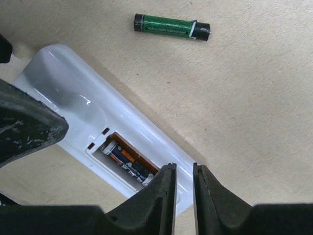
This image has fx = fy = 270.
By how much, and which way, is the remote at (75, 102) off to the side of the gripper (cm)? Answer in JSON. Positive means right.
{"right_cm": -6.3}
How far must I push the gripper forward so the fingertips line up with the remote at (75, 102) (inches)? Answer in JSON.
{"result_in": 1.2}
